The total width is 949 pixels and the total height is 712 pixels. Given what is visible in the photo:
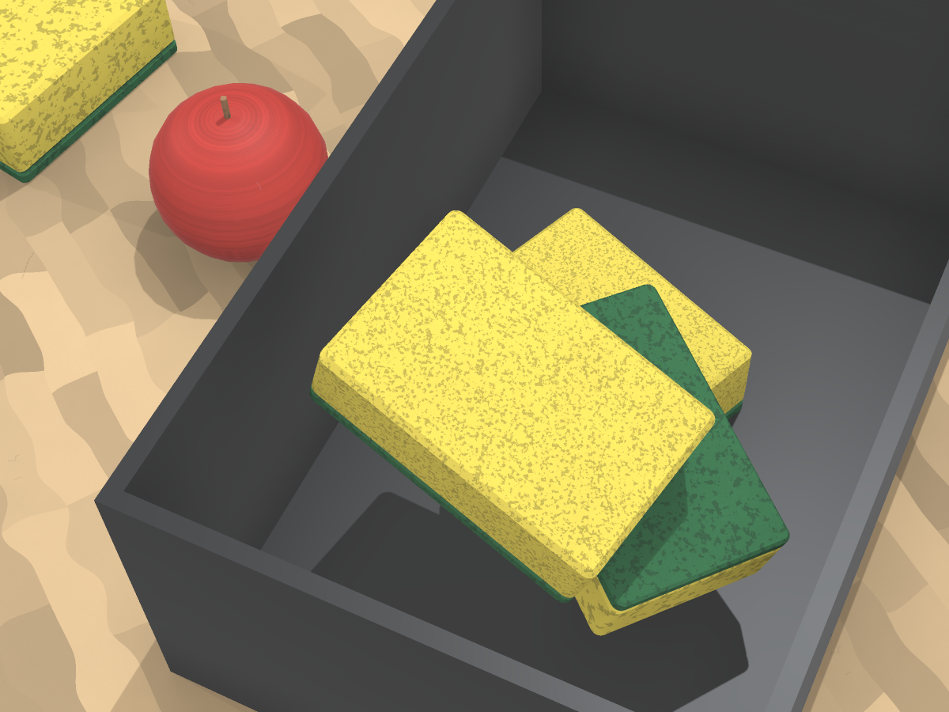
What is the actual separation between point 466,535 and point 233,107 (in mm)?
184

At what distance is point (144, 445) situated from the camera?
1.605 feet

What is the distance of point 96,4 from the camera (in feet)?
2.32

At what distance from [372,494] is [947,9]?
0.27m

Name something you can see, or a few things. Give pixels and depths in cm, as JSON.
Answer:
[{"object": "sponge", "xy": [509, 405], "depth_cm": 50.0}]

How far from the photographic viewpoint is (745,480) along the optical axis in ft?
1.78

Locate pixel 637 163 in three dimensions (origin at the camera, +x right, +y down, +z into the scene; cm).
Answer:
(6.7, -7.9, 69.5)

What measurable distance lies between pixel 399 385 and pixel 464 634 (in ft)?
0.40

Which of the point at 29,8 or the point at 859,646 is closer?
the point at 859,646

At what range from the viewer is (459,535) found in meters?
0.60

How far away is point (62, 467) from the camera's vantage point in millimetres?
626

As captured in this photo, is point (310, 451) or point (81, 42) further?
point (81, 42)

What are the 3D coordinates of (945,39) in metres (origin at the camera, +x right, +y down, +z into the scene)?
(0.167, -0.112, 0.599)

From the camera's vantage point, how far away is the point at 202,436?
20.42 inches

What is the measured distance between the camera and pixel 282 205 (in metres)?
0.64

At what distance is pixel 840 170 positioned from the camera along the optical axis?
67.5 centimetres

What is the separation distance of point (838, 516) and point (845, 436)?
34 millimetres

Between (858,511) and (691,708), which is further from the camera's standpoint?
(691,708)
